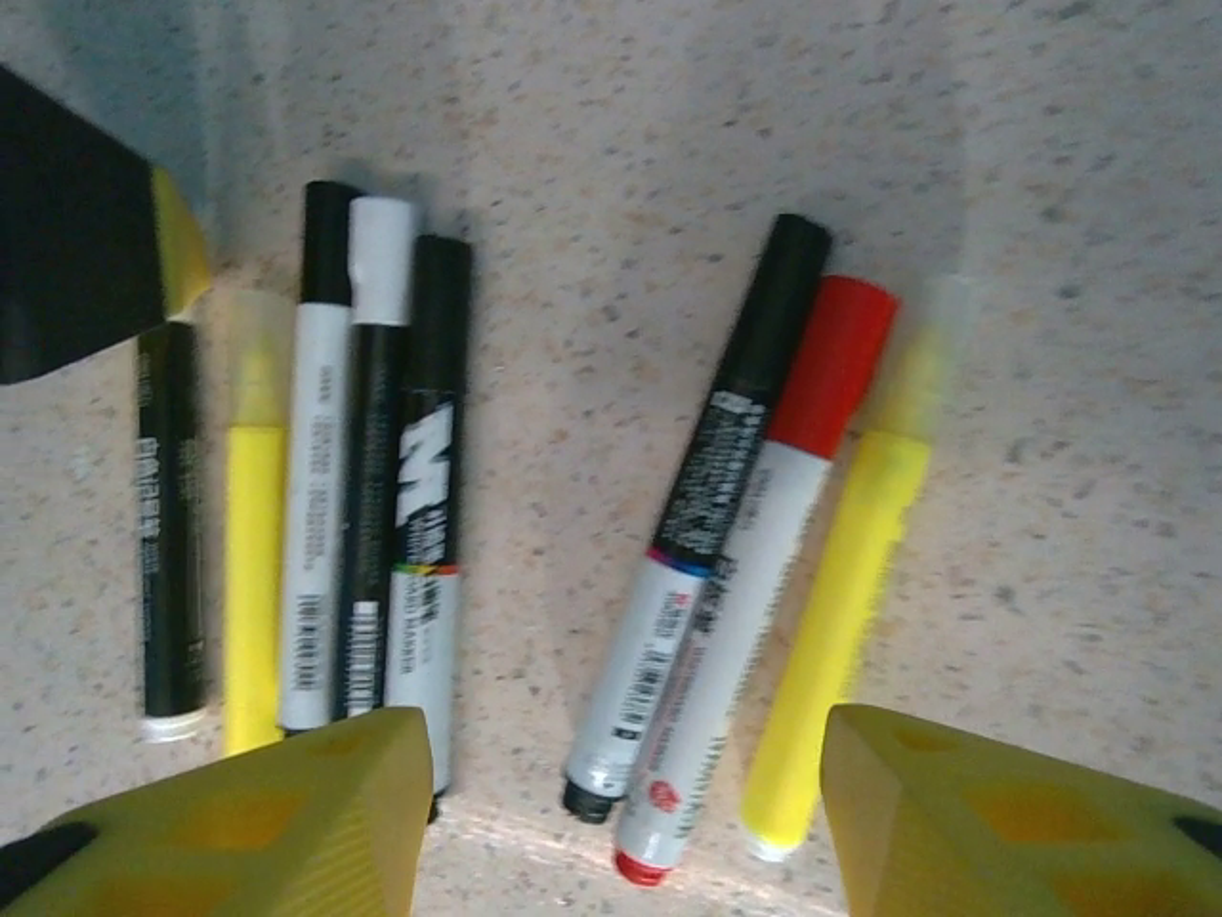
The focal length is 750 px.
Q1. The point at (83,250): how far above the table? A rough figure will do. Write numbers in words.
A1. five centimetres

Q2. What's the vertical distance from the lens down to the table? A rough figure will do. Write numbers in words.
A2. eighteen centimetres

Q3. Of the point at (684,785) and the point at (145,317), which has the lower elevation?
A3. the point at (684,785)

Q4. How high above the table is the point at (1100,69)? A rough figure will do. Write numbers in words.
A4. zero centimetres

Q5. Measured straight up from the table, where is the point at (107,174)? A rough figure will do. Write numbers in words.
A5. five centimetres

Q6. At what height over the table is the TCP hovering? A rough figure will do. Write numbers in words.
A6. nine centimetres

